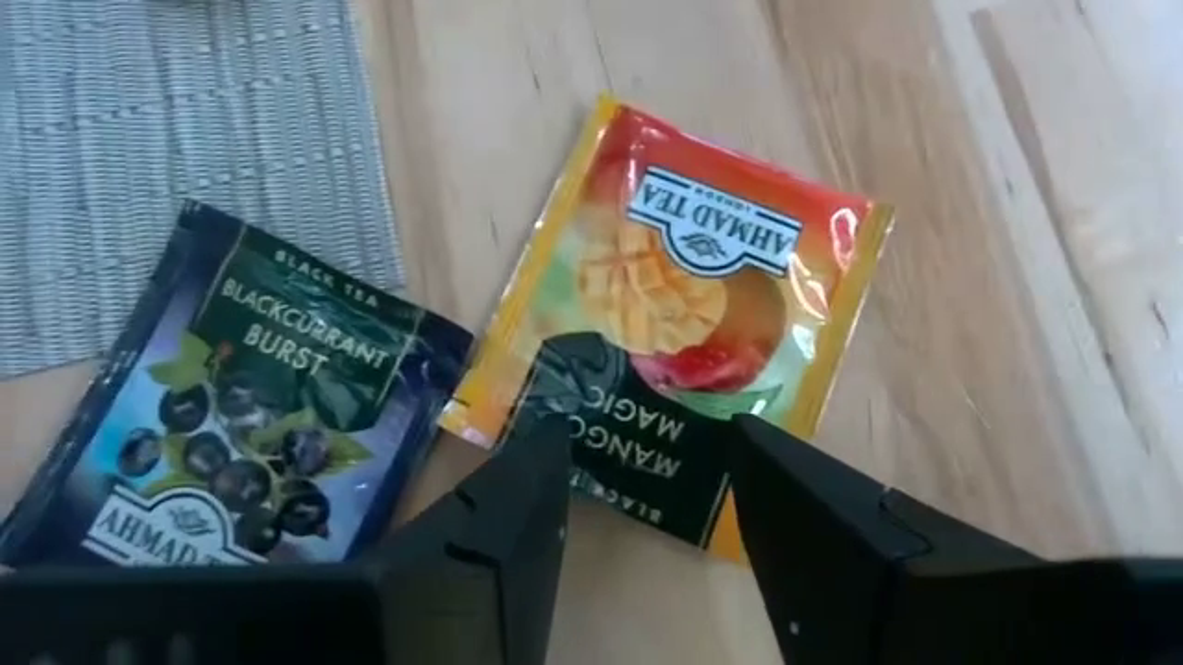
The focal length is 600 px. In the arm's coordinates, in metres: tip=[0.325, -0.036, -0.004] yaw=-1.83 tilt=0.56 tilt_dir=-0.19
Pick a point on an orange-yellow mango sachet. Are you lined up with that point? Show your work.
Orange-yellow mango sachet: at (684, 333)
Going straight down, the gripper lands at: (658, 436)
Error right in the image ~ 0.005 m
Error up in the image ~ 0.020 m
Image right, in the arm's axes = (cos(yaw), sin(yaw)) = (cos(-1.83), sin(-1.83)) = (-0.256, -0.967)
Image up, in the arm's axes = (-sin(yaw), cos(yaw)) = (0.967, -0.256)
Move = error right * image right + error up * image up = 0.005 * (-0.256, -0.967) + 0.020 * (0.967, -0.256) = (0.018, -0.010) m
Target = tip + move = (0.325, -0.036) + (0.018, -0.010) = (0.343, -0.046) m
Distance to move = sqrt(0.018**2 + (-0.010)**2) = 0.021 m
Lined up (within 0.02 m)? 0.021 >= 0.02, so no
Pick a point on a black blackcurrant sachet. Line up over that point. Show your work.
Black blackcurrant sachet: at (243, 416)
Going straight down, the gripper lands at: (658, 436)
Error right in the image ~ -0.081 m
Error up in the image ~ 0.003 m
Image right, in the arm's axes = (cos(yaw), sin(yaw)) = (cos(-1.83), sin(-1.83)) = (-0.256, -0.967)
Image up, in the arm's axes = (-sin(yaw), cos(yaw)) = (0.967, -0.256)
Move = error right * image right + error up * image up = -0.081 * (-0.256, -0.967) + 0.003 * (0.967, -0.256) = (0.024, 0.078) m
Target = tip + move = (0.325, -0.036) + (0.024, 0.078) = (0.349, 0.042) m
Distance to move = sqrt(0.024**2 + 0.078**2) = 0.082 m
Already lined up (within 0.02 m)? 0.082 >= 0.02, so no
